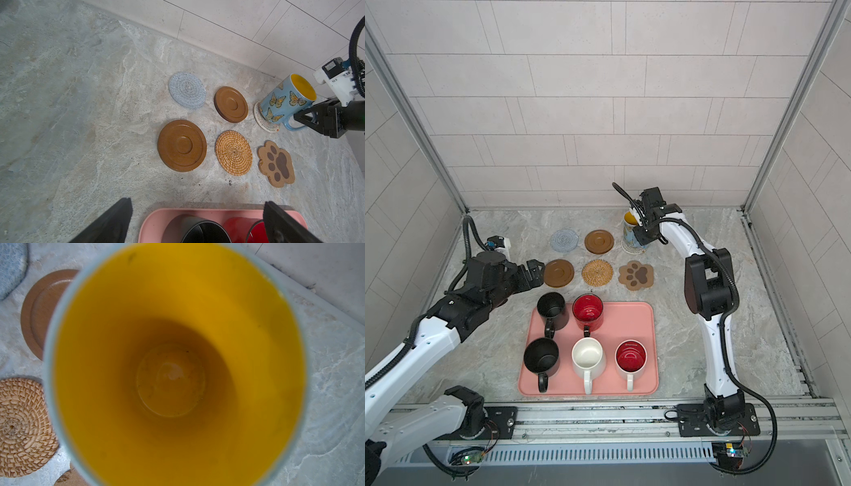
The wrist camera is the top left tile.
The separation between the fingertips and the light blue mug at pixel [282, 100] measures three hundred seventy-four millimetres.
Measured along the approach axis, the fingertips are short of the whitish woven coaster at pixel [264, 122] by three hundred thirty-three millimetres.
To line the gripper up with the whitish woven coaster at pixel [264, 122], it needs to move two hundred eight millimetres to the right.
